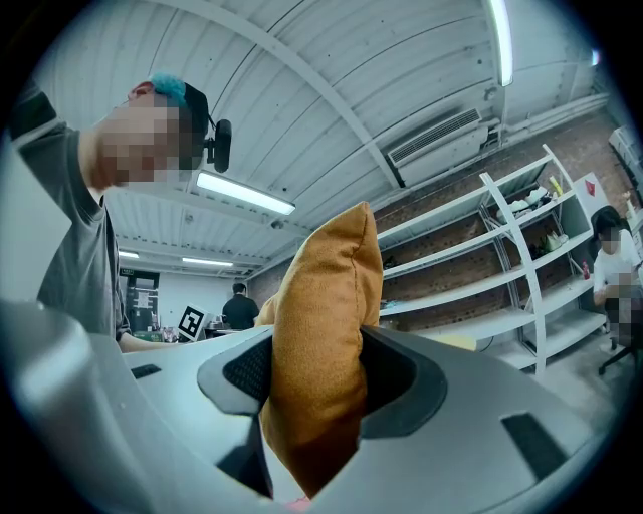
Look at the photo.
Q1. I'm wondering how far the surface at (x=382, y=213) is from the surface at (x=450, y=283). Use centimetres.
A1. Around 148 centimetres.

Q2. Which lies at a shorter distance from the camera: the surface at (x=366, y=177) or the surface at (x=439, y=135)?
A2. The surface at (x=439, y=135).

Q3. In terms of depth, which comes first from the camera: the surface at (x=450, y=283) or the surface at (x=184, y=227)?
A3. The surface at (x=450, y=283).

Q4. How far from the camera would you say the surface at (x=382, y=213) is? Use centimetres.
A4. Around 239 centimetres.

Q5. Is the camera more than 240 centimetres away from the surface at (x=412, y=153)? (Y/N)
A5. N.

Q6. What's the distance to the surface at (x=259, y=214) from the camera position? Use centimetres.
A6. Around 252 centimetres.

